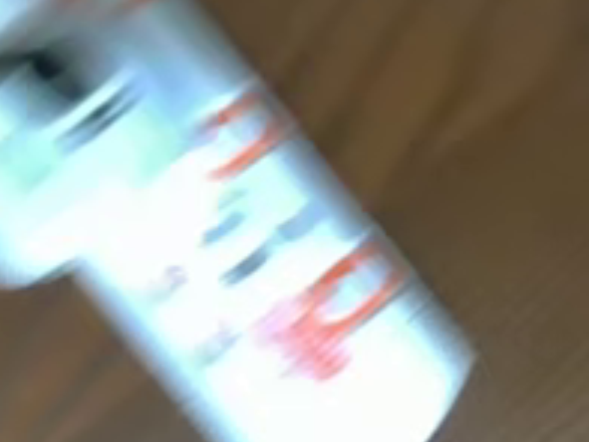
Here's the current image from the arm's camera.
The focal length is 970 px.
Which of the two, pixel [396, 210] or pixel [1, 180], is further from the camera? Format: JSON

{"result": "pixel [396, 210]"}

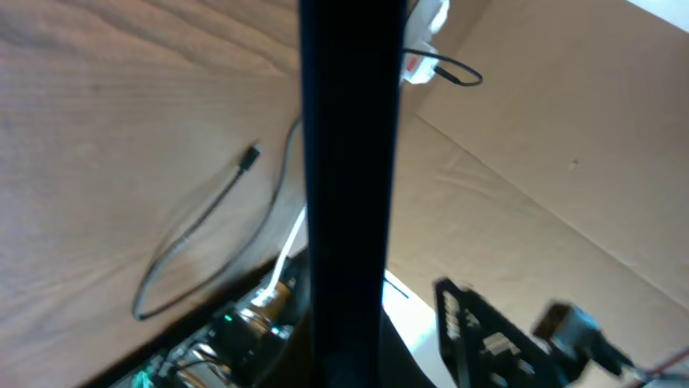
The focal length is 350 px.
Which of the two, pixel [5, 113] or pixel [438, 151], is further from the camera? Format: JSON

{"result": "pixel [438, 151]"}

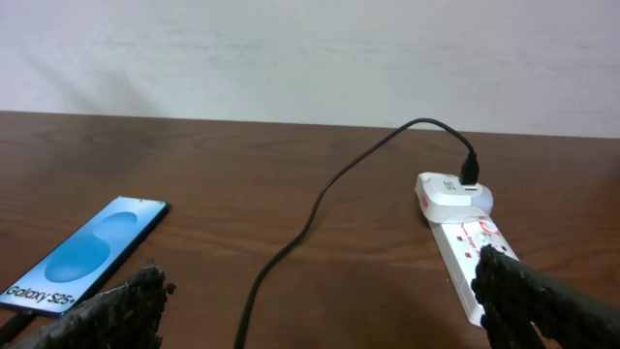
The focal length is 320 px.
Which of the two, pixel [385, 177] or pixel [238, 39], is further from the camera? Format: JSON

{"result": "pixel [238, 39]"}

